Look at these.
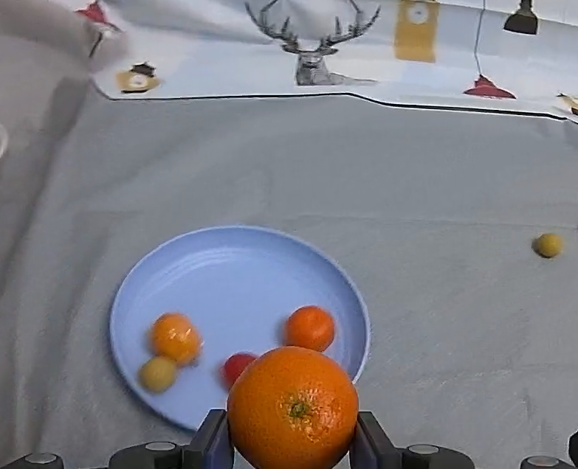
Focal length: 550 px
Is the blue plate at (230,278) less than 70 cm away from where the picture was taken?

Yes

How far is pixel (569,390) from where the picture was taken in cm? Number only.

40.7

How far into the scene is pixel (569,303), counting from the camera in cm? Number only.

47.7

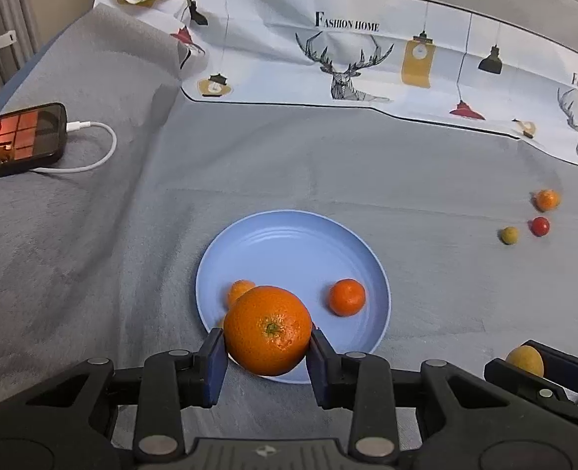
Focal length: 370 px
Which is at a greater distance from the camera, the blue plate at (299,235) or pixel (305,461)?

blue plate at (299,235)

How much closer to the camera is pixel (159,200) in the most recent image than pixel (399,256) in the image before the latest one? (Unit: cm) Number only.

7.3

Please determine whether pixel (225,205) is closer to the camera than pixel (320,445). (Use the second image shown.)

No

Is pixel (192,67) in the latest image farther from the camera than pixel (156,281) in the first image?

Yes

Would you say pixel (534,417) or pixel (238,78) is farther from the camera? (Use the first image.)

pixel (238,78)

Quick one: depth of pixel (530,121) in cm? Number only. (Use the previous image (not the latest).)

68.4

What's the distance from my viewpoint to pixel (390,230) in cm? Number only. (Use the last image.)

44.8

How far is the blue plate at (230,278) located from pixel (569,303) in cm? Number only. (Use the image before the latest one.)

32.1

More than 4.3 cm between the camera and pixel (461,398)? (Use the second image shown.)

Yes

